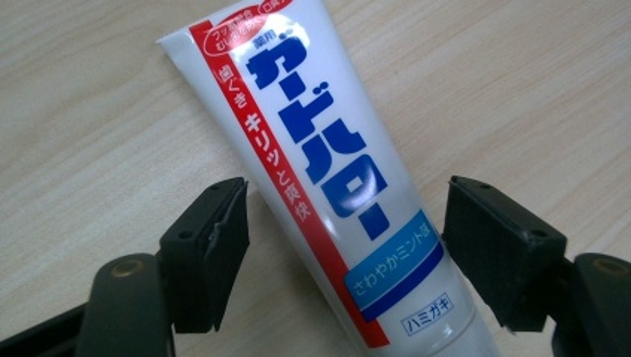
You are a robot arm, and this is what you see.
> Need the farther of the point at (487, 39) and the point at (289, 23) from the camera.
the point at (487, 39)
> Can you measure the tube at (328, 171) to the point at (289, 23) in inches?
2.0 inches
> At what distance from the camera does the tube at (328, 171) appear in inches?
3.8 inches
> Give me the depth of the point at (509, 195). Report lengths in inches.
5.3 inches
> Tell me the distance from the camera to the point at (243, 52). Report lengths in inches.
4.1 inches
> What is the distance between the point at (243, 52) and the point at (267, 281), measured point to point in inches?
3.3 inches
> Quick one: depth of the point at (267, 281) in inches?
5.0 inches
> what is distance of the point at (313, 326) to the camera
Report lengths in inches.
5.0 inches
